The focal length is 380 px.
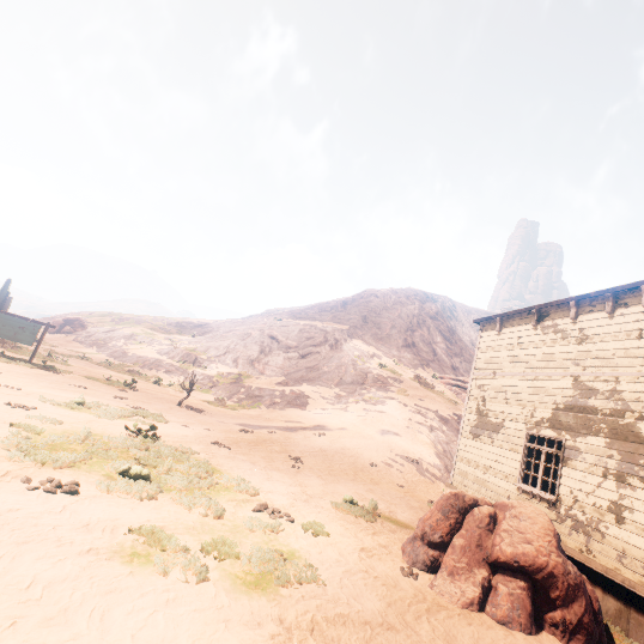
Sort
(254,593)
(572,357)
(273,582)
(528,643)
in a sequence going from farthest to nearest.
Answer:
(572,357), (528,643), (273,582), (254,593)

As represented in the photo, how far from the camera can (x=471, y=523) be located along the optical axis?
25.4 feet

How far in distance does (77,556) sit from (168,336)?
155 feet

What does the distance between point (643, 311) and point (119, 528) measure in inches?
440

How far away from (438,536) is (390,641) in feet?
10.6

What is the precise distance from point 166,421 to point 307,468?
557 centimetres

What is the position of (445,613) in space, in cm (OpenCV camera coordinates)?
(197, 460, 619)

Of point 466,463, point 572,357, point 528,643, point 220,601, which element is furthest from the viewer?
point 466,463

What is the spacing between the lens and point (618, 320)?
9.05 meters

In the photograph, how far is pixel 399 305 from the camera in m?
57.1

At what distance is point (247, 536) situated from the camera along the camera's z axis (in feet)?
22.9

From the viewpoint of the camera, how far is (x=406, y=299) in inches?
2327

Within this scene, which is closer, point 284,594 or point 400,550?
point 284,594

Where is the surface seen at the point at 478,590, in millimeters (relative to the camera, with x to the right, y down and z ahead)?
(2745, 4687, 6804)

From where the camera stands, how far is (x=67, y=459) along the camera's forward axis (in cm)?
791

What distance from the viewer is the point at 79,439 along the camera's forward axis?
9434 mm

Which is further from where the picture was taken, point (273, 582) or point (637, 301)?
point (637, 301)

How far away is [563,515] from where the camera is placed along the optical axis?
29.6 ft

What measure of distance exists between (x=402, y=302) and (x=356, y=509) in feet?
163

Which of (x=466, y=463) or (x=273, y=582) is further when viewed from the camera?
(x=466, y=463)

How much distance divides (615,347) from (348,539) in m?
7.58

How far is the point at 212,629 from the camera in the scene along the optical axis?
4.30m

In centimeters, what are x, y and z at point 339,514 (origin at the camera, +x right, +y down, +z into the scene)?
(47, 491, 1003)
